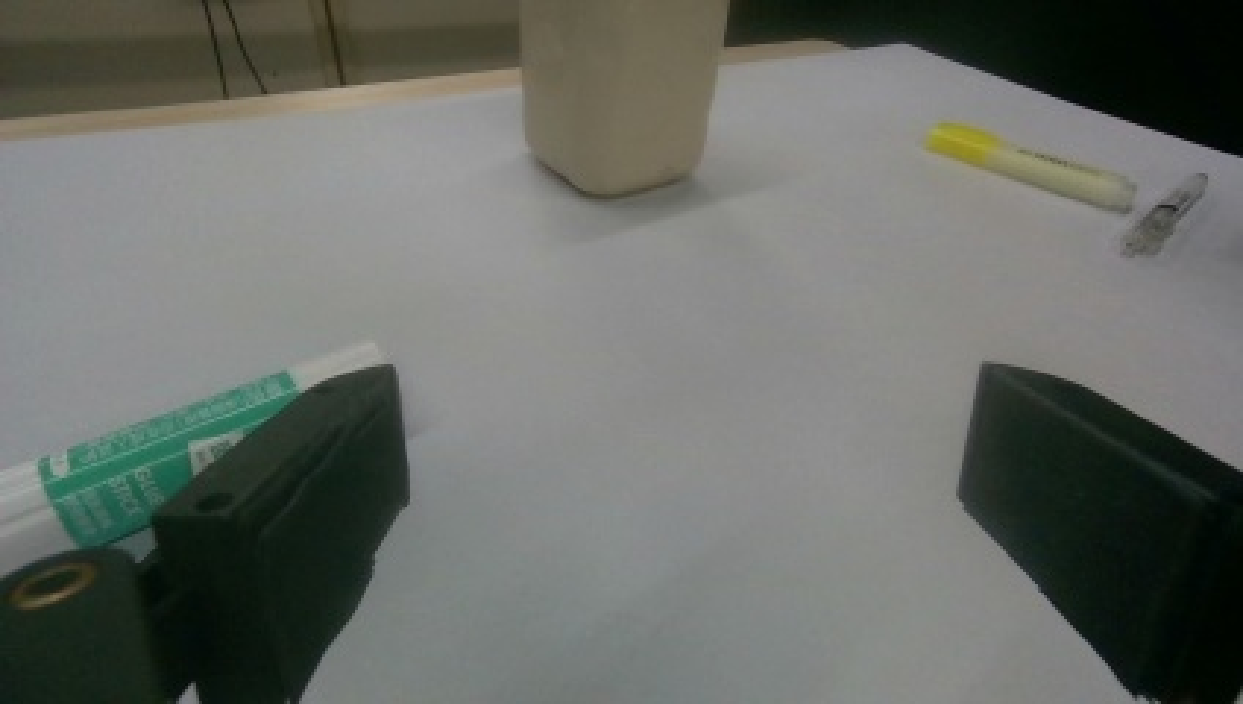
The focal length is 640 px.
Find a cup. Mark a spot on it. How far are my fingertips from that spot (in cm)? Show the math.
Where the fingertips would meet: pixel (676, 394), depth ≈ 11.4 cm
Cup: pixel (625, 89), depth ≈ 28.8 cm
Forward = object depth − fingertip depth = 28.8 − 11.4 = 17.4 cm
Right of the fingertips ≈ -0.8 cm
Down from the fingertips ≈ -12.7 cm
Total distance = √(forward² + right² + down²) = √(17.4² + (-0.8)² + (-12.7)²) = 21.6 cm
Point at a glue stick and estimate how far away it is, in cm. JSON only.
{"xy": [159, 441], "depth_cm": 16.2}
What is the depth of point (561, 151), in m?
0.322
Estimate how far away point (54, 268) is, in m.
0.251
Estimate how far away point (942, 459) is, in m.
0.213
